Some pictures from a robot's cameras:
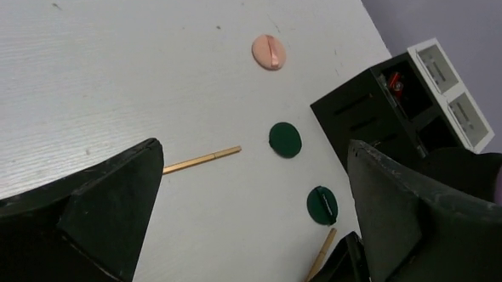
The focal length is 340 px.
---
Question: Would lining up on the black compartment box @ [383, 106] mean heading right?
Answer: yep

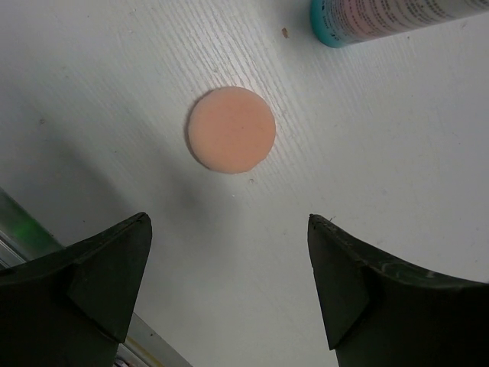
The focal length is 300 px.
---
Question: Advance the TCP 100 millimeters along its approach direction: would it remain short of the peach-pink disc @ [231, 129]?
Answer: nope

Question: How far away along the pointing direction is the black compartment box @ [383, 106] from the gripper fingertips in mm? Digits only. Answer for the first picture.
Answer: 197

